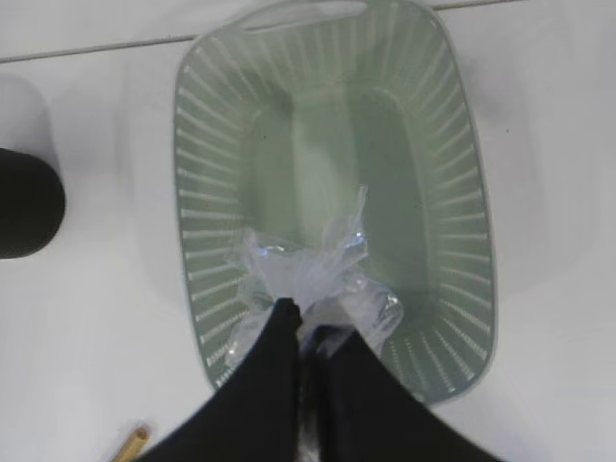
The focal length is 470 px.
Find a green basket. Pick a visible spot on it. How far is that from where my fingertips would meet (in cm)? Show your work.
Where the fingertips would meet: pixel (305, 312), depth ≈ 12.1 cm
Green basket: pixel (309, 101), depth ≈ 33.1 cm
Ahead = object depth − fingertip depth = 33.1 − 12.1 = 21.0 cm
Right of the fingertips ≈ 0.1 cm
Down from the fingertips ≈ -10.4 cm
Straight-line distance = √(ahead² + right² + down²) = √(21.0² + 0.1² + (-10.4)²) = 23.4 cm
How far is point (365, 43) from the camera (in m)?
0.283
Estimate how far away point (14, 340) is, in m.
0.352
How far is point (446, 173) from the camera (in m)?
0.277
